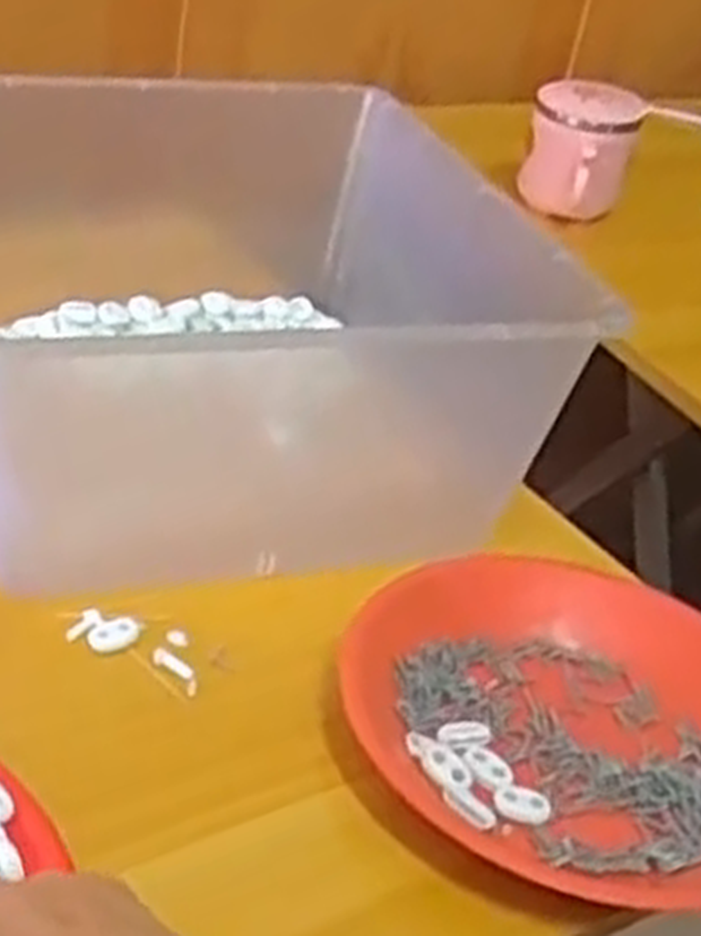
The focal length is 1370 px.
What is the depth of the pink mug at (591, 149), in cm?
102.5
